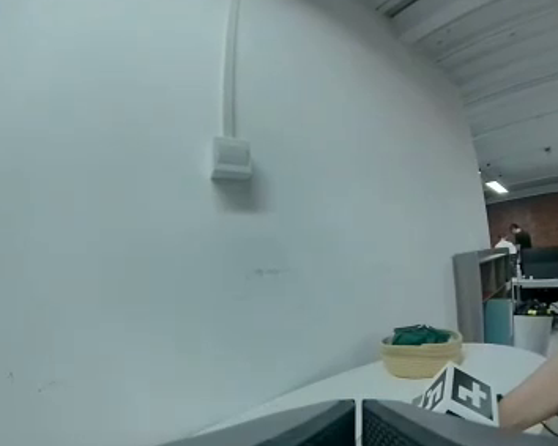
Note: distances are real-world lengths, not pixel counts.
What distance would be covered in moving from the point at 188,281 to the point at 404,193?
2.910 feet

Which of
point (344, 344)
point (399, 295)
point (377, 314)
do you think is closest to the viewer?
point (344, 344)

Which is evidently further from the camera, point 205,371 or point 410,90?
point 410,90

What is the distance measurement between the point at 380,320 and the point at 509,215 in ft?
16.84

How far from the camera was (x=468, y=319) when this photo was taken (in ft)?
3.12

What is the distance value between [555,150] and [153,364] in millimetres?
5416

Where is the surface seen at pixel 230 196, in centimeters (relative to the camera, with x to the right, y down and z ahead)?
(-11.5, -6.5, 60.0)

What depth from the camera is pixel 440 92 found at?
148.2 cm

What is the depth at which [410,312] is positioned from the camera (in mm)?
811

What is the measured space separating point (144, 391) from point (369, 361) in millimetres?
653

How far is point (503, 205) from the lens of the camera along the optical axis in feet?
11.76

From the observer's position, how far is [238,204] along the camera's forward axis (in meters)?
0.60

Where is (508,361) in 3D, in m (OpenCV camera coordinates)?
(0.580, 0.344, 0.353)

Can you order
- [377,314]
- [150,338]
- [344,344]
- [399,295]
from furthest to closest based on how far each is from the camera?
[399,295], [377,314], [344,344], [150,338]

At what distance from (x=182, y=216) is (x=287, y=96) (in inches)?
19.15

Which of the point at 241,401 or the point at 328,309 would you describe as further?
the point at 328,309

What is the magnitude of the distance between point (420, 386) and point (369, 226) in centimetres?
54.7

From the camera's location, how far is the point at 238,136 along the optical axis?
0.65 m

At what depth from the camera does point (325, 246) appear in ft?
2.26

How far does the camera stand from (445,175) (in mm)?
1213

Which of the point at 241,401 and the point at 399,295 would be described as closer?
the point at 241,401

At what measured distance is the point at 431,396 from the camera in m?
0.17

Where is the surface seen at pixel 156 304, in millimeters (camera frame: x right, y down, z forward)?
(-259, 155, 475)
